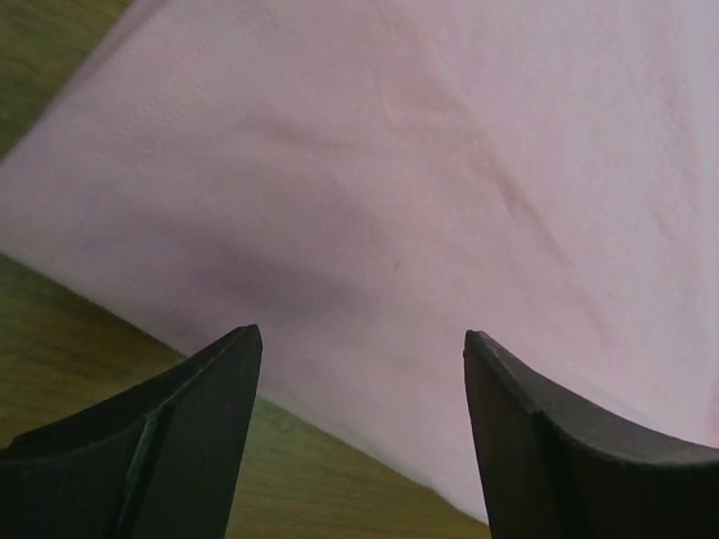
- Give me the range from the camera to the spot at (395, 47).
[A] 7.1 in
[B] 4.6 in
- [A]
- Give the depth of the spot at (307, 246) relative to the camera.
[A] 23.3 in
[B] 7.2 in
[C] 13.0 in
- [B]
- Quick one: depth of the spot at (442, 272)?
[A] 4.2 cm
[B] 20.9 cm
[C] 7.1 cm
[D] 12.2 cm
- [B]
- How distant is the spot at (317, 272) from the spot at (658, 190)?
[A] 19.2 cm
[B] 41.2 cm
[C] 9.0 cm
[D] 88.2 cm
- [A]
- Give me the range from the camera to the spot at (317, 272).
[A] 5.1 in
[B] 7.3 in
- [B]
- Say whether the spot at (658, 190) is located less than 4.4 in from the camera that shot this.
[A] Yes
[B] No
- [B]
